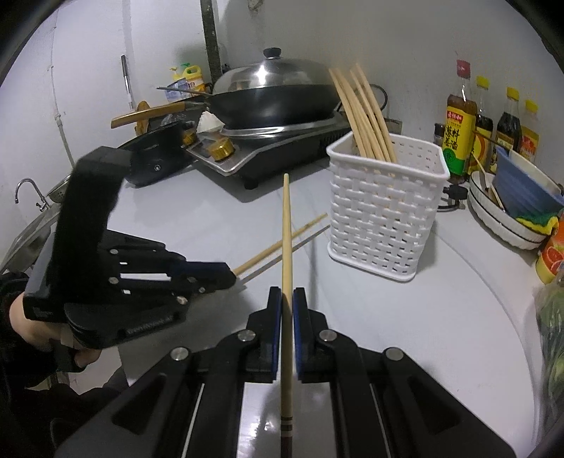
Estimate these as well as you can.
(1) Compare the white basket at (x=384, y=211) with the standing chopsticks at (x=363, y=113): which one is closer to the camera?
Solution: the white basket
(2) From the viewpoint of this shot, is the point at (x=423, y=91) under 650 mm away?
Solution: yes
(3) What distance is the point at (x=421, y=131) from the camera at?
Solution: 436 mm
